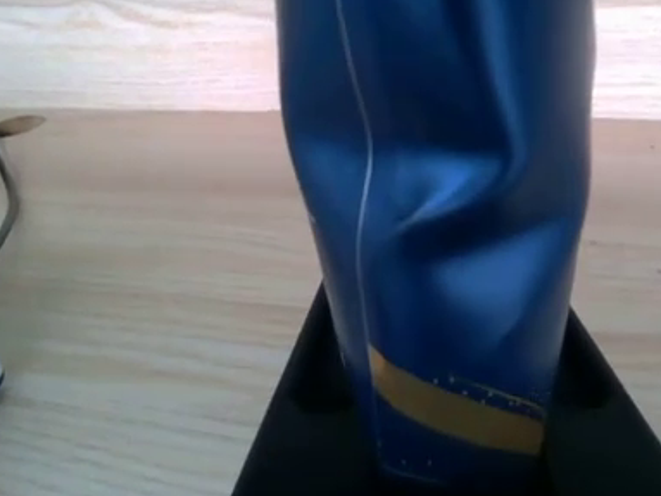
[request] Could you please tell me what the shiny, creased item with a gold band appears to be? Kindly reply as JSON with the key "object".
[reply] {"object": "flexible packet"}
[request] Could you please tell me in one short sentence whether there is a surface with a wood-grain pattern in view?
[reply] Yes, there is a pale surface with a wood-grain pattern.
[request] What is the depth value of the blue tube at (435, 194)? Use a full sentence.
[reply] The distance from the camera to the blue tube at (435, 194) is 2.0 inches.
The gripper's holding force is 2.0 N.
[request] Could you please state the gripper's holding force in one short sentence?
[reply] The gripper's holding force is 2.0 N.
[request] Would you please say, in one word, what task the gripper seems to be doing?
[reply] Holding
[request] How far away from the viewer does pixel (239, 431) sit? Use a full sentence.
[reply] The z-distance from the camera to pixel (239, 431) is 8.0 inches.
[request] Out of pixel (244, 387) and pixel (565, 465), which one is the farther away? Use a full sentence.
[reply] Checking pixel (244, 387) against pixel (565, 465), the farther from the camera turns out to be pixel (244, 387).
